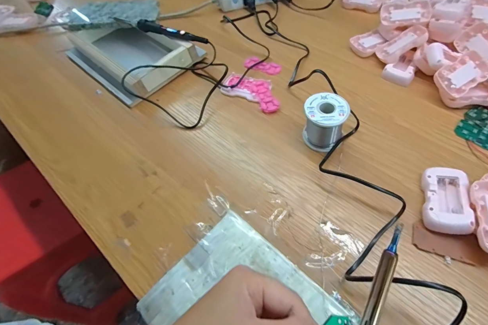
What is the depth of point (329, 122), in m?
0.373
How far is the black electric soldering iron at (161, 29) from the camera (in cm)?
53.1
